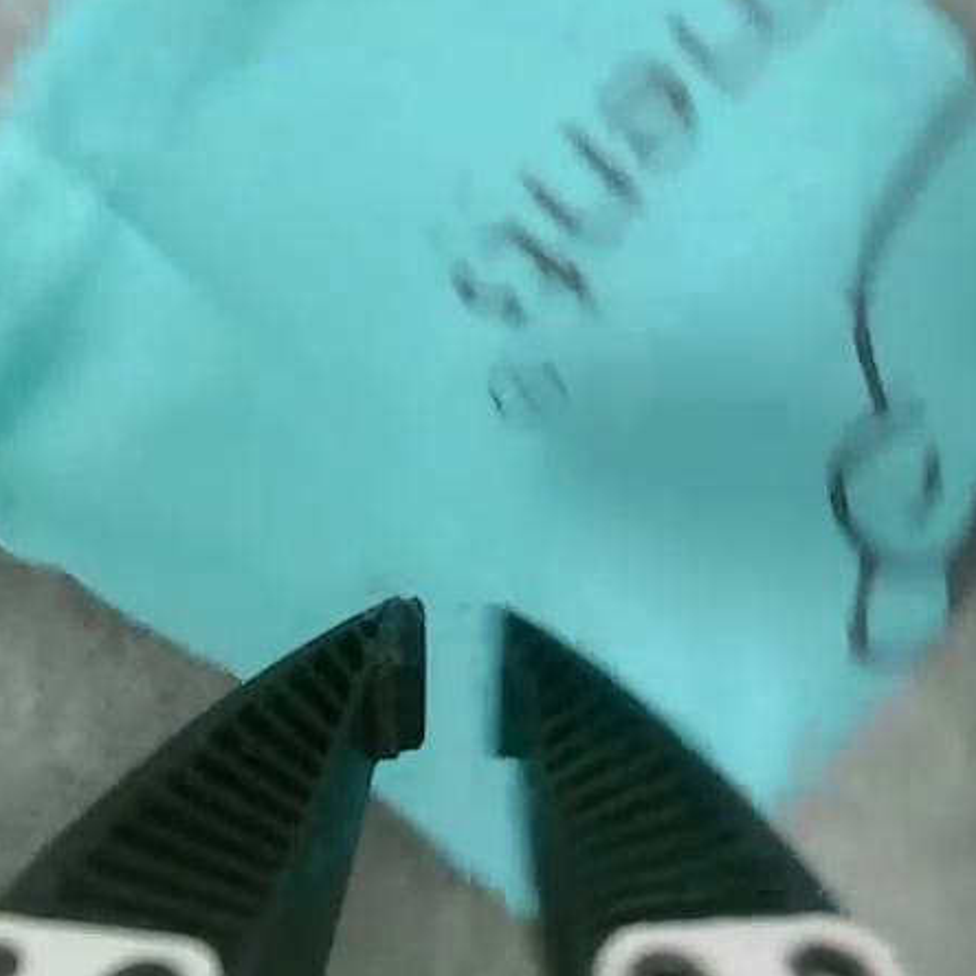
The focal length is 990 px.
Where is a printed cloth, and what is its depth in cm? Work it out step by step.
Location: (647, 273)
Opposite edges: (51, 24), (949, 590)
Span in the image = √((949 − 51)² + (590 − 24)²) = 1061 px
Physical span ≈ 17.3 cm
Distance = focal length × physical span ÷ span in the image = 990 × 17.3 ÷ 1061 = 16.1 cm
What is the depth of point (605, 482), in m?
0.166
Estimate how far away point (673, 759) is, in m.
0.099
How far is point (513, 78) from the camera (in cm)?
15.0
